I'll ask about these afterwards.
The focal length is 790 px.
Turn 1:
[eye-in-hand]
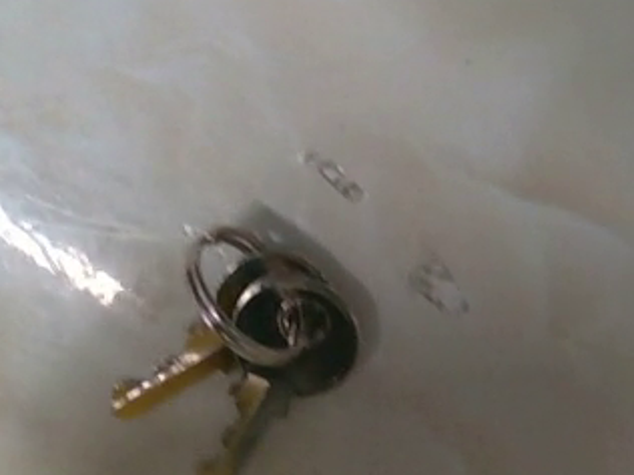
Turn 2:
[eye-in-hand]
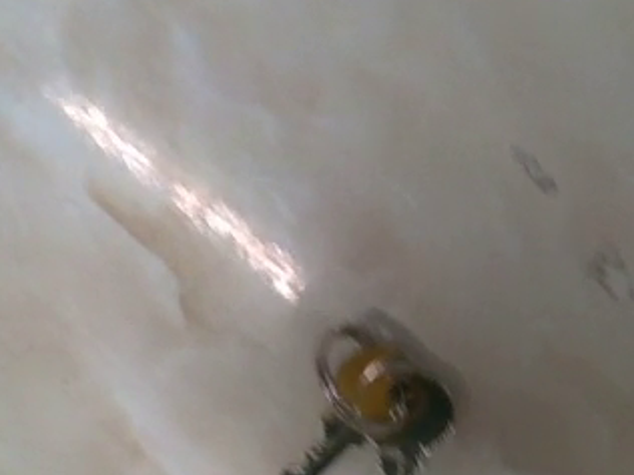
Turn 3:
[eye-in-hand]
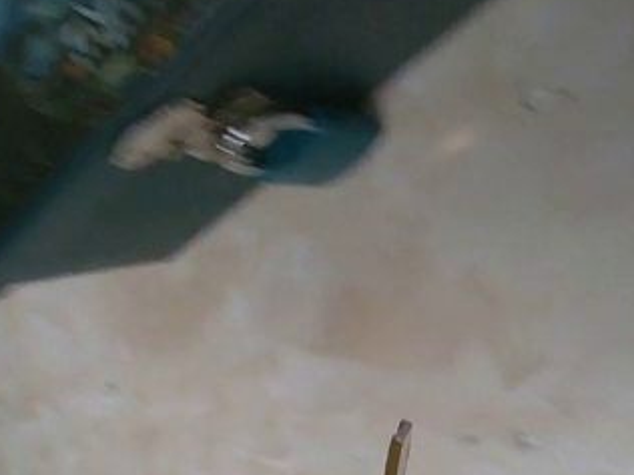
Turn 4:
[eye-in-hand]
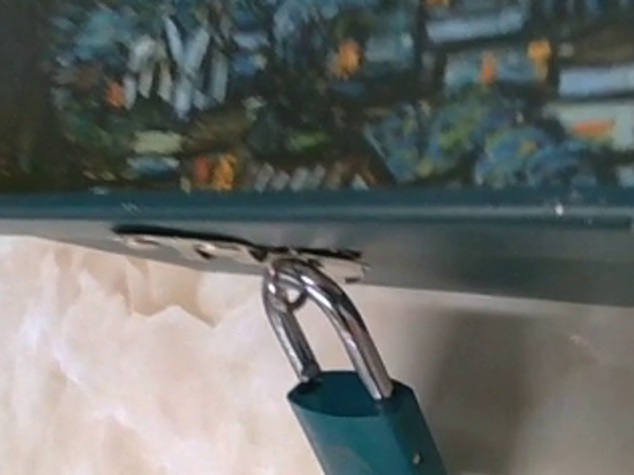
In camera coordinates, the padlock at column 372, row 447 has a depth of 11.9 cm.
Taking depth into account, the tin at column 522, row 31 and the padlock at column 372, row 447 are 7.6 cm apart.
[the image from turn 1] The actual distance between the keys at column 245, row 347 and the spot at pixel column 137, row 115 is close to 2.8 cm.
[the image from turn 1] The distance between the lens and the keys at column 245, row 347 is 8.7 cm.
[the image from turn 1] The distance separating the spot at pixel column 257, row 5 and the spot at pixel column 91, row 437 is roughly 5.4 cm.
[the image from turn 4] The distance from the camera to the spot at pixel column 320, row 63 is 7.4 cm.
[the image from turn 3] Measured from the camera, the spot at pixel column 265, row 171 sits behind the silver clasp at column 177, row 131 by 3.0 cm.
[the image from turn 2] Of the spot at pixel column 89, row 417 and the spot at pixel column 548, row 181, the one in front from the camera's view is the spot at pixel column 548, row 181.
